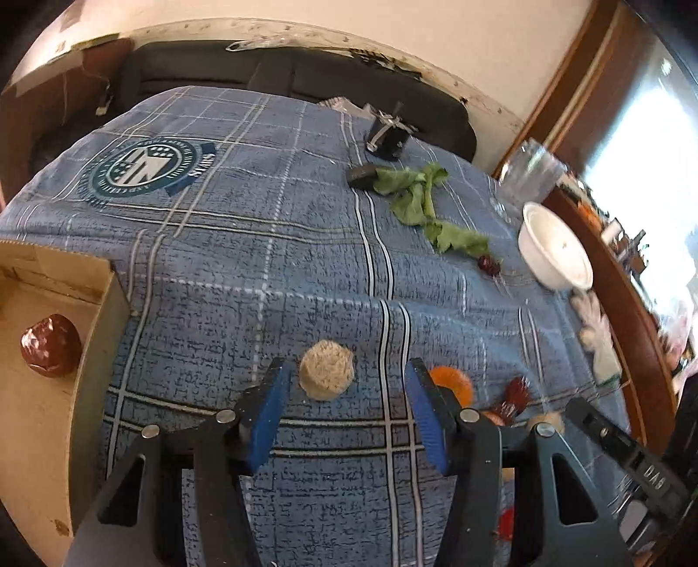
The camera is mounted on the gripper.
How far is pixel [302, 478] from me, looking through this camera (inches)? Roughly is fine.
4 in
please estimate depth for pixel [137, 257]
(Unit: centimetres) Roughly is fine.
12 cm
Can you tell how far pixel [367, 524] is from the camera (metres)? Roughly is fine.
0.09 m
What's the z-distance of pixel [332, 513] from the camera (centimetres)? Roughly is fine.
9 cm
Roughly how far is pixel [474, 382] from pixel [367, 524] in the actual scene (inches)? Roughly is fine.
5 in
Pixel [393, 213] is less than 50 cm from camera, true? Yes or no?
Yes
